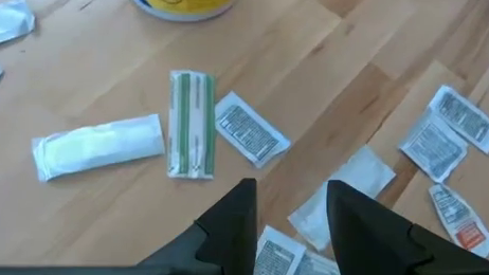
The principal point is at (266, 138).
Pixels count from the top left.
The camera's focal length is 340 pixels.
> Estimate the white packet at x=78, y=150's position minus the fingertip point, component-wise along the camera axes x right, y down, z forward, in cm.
(-14.6, -1.0, 13.8)
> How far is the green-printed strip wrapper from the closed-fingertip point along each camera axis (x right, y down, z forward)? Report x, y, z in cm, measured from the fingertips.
(-7.0, -6.3, 16.8)
